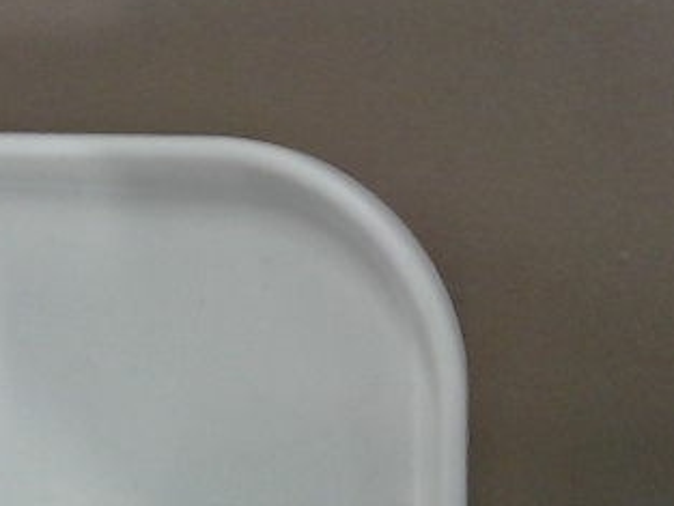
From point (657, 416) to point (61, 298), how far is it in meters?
0.098

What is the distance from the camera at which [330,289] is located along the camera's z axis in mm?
154

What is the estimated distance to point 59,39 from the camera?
0.581 ft

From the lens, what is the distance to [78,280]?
6.47 inches

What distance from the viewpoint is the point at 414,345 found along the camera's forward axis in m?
0.153

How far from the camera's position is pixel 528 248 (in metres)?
0.157

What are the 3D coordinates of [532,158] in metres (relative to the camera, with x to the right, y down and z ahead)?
(0.031, -0.015, 0.155)

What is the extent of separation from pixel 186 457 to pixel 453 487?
43 millimetres

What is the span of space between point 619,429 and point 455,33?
2.69 inches

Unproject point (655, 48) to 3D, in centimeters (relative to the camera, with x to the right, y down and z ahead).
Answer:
(4.7, -3.0, 14.7)

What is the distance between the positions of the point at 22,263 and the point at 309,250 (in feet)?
0.162

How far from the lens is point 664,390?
156 millimetres

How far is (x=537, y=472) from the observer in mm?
164

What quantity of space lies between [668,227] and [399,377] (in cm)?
4.7

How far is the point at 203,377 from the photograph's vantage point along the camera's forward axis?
160 millimetres

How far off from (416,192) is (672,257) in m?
0.041

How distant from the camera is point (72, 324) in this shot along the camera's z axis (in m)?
0.165

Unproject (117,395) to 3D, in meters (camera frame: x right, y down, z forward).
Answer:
(-0.036, 0.023, 0.164)
